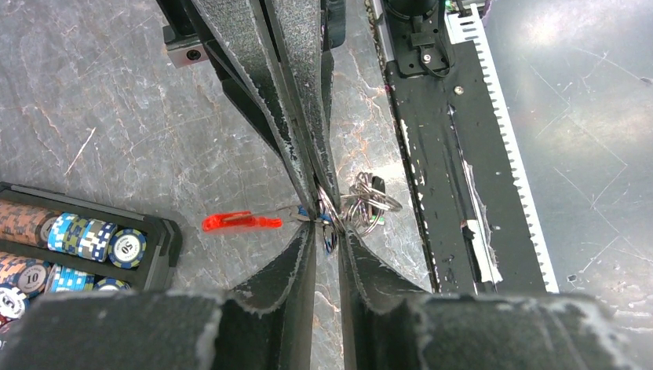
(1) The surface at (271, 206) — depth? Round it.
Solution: 40 cm
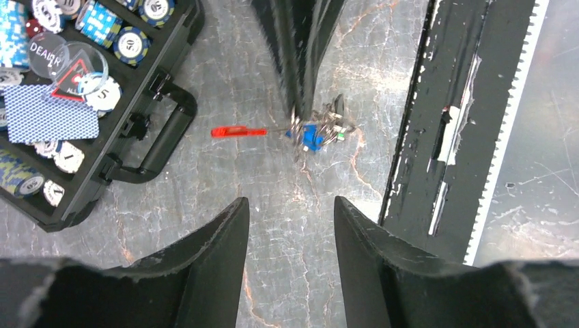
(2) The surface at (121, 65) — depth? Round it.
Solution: 33 cm
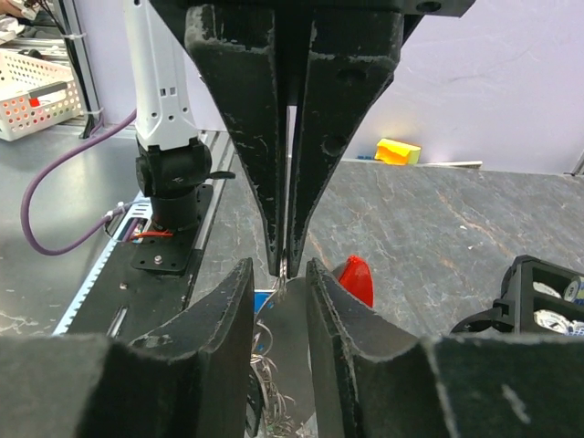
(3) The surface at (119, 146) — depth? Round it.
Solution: 75 cm
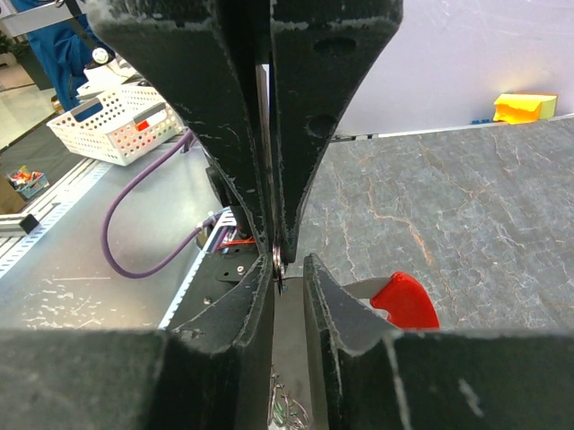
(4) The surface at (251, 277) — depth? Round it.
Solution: 12 cm
